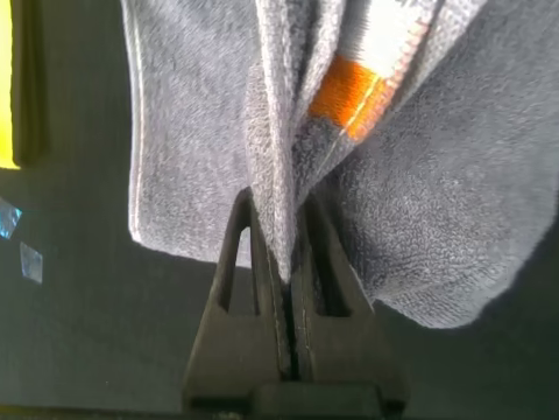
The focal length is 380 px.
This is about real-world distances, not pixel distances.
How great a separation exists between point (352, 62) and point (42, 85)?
19.6 centimetres

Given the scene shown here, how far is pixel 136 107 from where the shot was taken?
18.6 cm

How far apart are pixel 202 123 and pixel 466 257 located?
0.13 meters

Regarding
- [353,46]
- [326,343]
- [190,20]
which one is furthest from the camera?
[190,20]

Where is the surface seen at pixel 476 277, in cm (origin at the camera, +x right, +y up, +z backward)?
(8.3, -2.9, -16.9)

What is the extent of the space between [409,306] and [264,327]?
0.372ft

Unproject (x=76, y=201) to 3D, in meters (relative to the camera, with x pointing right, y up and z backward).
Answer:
(-0.134, 0.006, -0.238)

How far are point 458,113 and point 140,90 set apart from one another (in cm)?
14.3

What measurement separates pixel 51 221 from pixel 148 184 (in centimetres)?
10.6

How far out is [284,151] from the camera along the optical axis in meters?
0.12

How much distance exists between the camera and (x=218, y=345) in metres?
0.08

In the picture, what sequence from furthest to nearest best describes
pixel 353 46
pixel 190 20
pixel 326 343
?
pixel 190 20
pixel 353 46
pixel 326 343

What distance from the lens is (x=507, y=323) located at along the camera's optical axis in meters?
0.20

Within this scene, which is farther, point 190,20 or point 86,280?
point 86,280

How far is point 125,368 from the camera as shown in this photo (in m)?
0.26

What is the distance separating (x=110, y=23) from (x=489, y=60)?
0.19m

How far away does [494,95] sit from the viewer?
0.15m

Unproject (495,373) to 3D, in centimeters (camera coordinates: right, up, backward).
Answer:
(11.0, -8.4, -20.3)

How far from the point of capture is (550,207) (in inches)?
6.44

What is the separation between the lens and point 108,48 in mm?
206

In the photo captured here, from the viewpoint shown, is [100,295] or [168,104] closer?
[168,104]

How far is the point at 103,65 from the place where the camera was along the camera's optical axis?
0.687 ft

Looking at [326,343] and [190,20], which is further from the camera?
[190,20]
